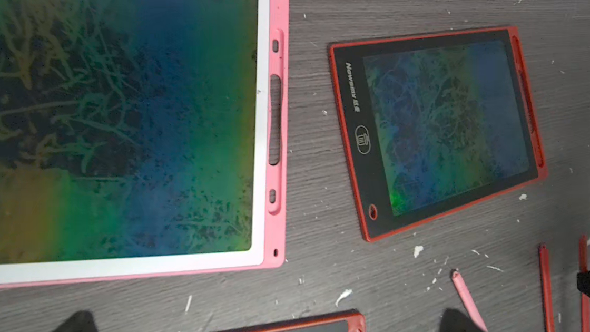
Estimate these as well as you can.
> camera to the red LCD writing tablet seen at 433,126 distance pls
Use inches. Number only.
11.8
